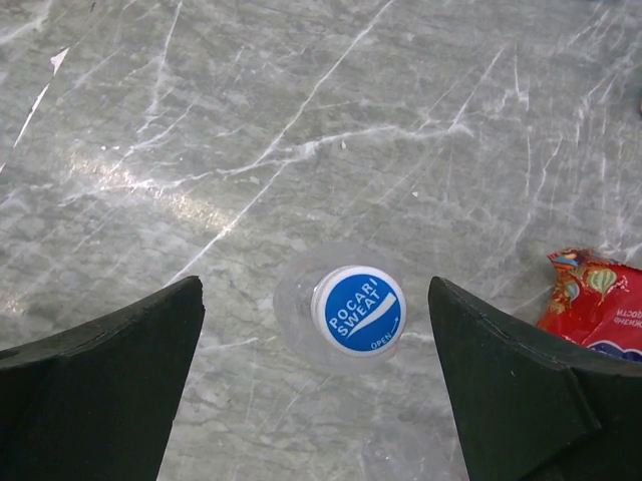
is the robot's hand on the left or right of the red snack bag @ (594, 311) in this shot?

left

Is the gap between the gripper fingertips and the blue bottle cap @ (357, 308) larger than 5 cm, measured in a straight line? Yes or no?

no

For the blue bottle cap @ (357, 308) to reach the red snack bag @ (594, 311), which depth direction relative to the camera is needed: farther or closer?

farther

